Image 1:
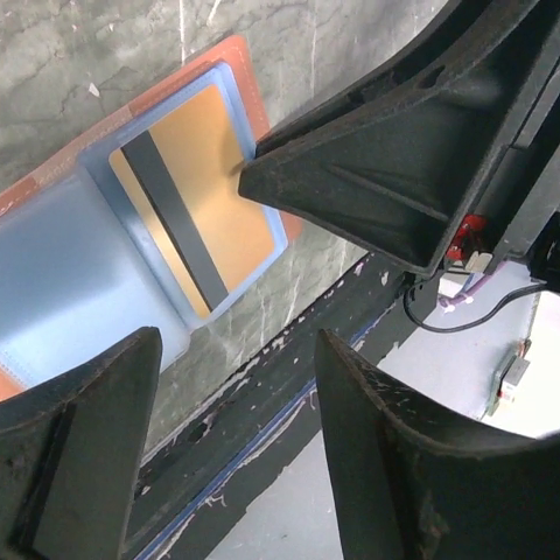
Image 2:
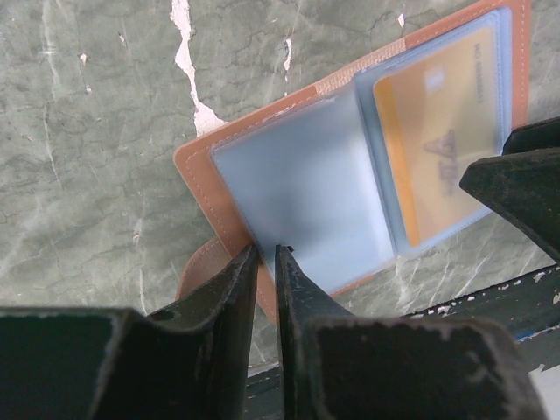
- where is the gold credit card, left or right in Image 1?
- Left
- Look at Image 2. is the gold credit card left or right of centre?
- Right
